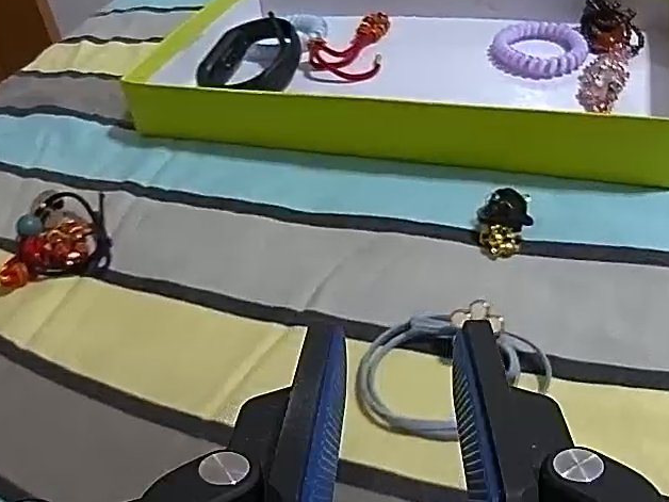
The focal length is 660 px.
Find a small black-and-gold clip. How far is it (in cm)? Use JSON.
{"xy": [501, 222], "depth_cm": 24.2}
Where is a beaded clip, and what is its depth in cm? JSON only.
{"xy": [607, 22], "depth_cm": 34.0}
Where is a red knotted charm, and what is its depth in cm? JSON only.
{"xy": [340, 61], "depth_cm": 36.4}
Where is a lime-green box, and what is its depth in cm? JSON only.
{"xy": [400, 129], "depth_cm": 27.8}
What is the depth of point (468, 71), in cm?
34.1
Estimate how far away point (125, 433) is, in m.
0.195
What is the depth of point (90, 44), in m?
0.459
